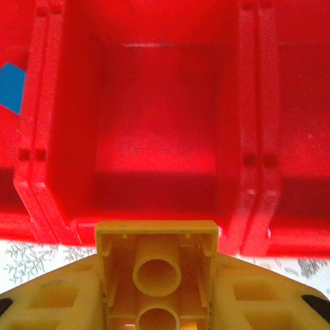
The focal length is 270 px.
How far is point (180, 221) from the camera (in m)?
0.074
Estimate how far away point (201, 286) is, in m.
0.076
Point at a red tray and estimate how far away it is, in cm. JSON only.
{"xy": [48, 138], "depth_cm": 14.8}
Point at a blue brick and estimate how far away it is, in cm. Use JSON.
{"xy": [7, 86], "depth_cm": 20.6}
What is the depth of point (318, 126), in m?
0.208
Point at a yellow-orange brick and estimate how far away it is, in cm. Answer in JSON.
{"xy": [157, 255], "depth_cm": 7.2}
